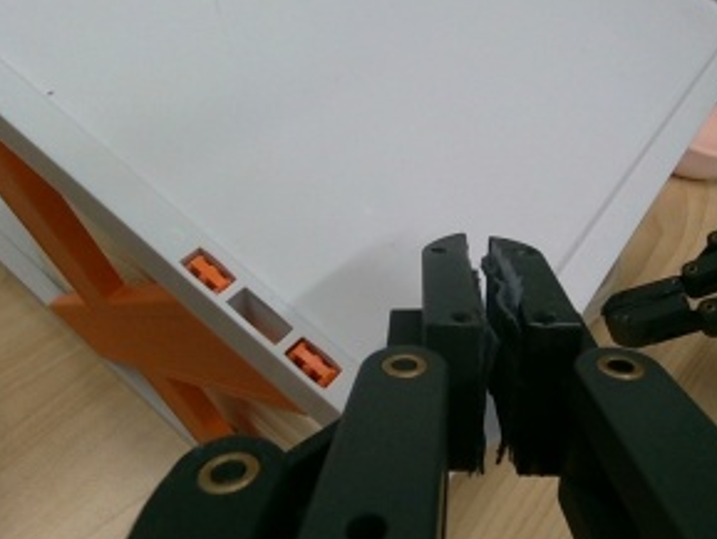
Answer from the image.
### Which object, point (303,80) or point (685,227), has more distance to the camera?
point (685,227)

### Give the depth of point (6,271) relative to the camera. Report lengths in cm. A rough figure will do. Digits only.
28

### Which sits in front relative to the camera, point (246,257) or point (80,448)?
point (246,257)

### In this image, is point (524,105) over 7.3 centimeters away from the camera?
yep

